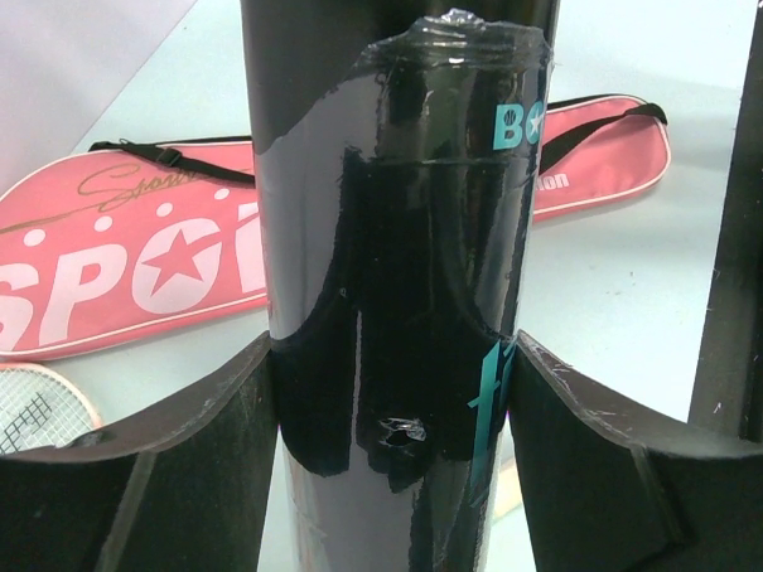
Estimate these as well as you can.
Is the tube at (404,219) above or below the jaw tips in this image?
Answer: above
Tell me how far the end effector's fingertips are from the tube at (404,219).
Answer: 6.5 centimeters
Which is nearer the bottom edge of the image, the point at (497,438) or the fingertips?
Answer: the point at (497,438)
